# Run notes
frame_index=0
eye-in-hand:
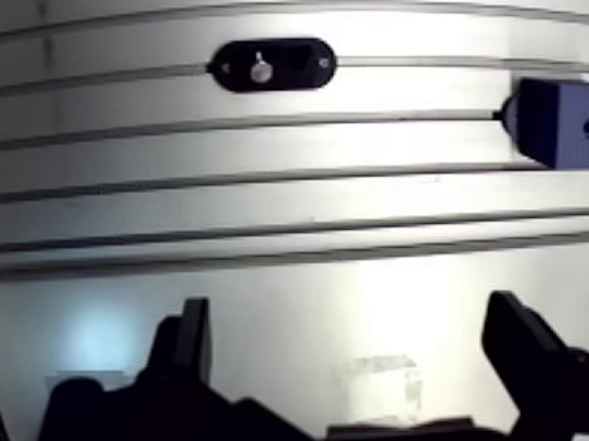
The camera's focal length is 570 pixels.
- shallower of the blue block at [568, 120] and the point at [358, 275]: blue block at [568, 120]
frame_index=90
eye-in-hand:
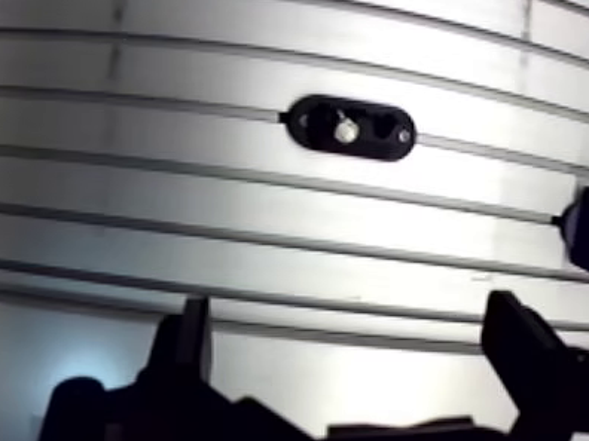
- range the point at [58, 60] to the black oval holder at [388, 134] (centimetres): 27.4
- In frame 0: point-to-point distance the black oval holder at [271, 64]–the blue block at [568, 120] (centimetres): 25.9
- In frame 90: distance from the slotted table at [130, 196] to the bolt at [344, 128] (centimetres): 18.1
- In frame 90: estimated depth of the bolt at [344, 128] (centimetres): 40.4
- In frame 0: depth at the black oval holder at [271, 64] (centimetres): 46.5
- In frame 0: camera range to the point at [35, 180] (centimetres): 48.3
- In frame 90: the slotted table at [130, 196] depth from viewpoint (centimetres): 45.1
